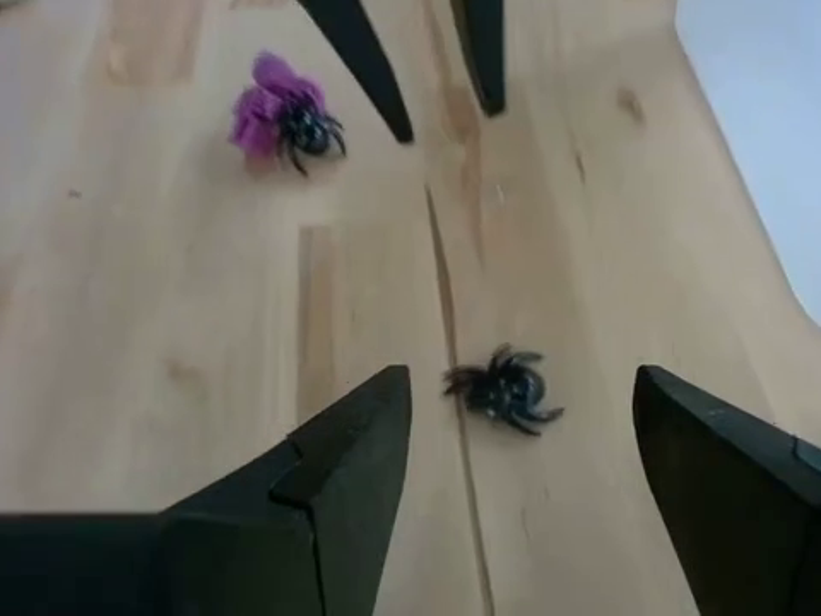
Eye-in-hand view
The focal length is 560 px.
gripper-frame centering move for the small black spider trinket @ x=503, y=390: left: 0.4 centimeters, then down: 2.1 centimeters
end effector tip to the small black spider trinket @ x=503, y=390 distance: 4.6 centimeters
